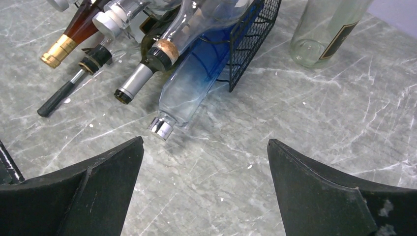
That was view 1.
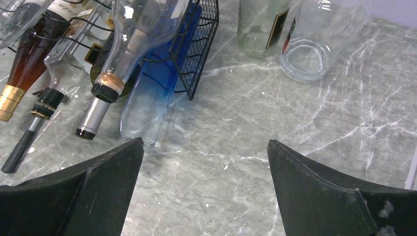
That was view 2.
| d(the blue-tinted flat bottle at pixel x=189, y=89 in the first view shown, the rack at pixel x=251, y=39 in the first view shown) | 198 mm |
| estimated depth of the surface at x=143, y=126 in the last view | 320 mm |
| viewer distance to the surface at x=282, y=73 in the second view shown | 411 mm |
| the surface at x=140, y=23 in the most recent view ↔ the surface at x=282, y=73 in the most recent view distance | 273 mm |
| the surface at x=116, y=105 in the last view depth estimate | 417 mm |
